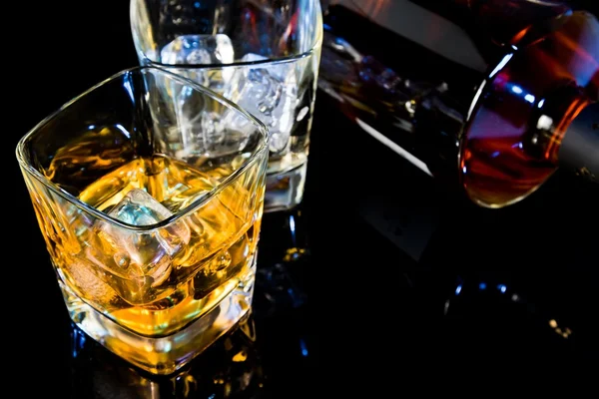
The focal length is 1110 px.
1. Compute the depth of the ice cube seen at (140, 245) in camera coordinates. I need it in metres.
Roughly 0.392 metres.
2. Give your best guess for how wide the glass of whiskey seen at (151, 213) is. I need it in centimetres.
Roughly 8.8 centimetres.
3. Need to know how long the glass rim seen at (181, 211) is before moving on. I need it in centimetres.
Roughly 8.9 centimetres.
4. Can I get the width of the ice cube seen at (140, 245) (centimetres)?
Roughly 3.2 centimetres.
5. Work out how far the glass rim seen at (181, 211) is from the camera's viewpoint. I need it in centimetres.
Roughly 39.0 centimetres.
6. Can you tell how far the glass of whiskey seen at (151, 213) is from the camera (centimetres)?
Roughly 42.8 centimetres.
